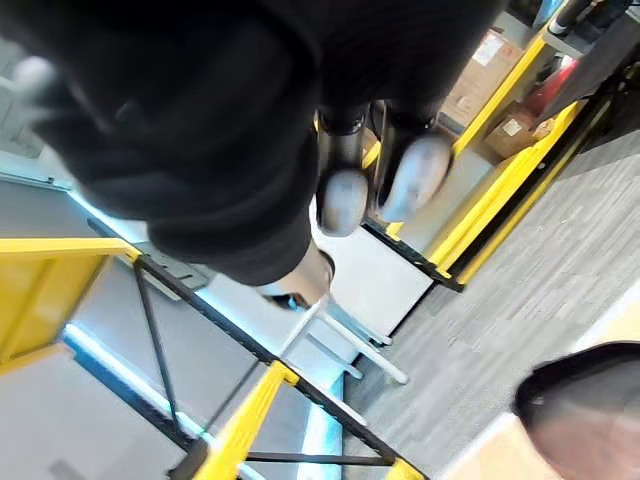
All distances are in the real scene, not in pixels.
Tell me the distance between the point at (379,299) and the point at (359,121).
213.1 centimeters
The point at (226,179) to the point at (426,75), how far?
5.0 centimeters
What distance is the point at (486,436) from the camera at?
35.1 centimeters
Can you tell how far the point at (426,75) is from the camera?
6.1 centimeters
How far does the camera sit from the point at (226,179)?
7.6 centimeters
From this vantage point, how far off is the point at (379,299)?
213.3 centimeters
